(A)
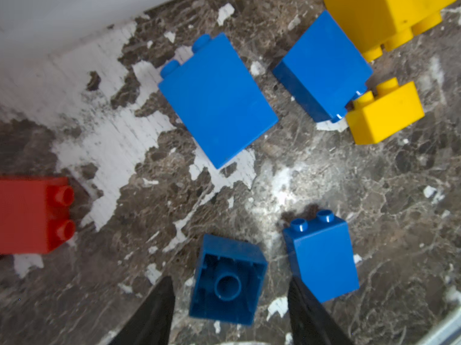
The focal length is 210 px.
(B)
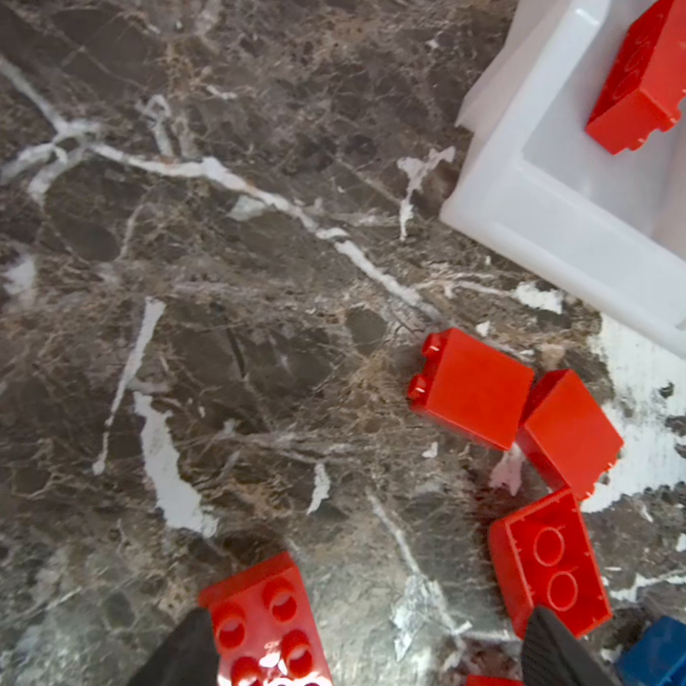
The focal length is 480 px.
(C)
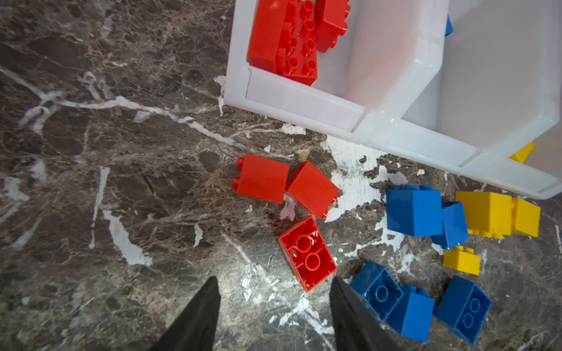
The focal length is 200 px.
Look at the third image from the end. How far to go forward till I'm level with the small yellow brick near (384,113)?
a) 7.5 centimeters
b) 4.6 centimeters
b
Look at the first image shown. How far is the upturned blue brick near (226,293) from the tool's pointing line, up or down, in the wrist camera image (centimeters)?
down by 0.8 centimeters
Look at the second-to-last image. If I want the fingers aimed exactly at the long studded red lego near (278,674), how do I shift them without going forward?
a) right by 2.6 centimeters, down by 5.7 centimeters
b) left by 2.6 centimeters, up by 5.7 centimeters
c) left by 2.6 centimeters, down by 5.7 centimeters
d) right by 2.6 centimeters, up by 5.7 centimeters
c
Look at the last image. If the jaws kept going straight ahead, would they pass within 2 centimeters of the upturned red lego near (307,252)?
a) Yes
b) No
b
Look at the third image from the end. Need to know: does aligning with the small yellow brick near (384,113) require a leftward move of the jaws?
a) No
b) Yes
a
